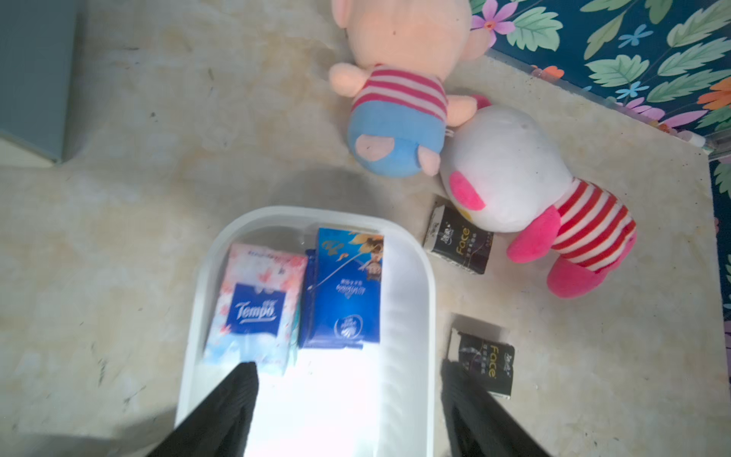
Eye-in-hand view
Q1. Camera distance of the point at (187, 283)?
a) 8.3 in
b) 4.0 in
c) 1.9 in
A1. a) 8.3 in

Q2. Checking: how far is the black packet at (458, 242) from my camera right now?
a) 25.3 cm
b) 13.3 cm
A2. a) 25.3 cm

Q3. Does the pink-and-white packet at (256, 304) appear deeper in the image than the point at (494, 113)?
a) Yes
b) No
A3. b) No

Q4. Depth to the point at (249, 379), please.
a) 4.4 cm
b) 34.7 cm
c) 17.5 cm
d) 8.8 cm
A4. d) 8.8 cm

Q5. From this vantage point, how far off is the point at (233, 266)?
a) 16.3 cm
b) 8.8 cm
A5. a) 16.3 cm

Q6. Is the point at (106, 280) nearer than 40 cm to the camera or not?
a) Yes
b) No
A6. a) Yes

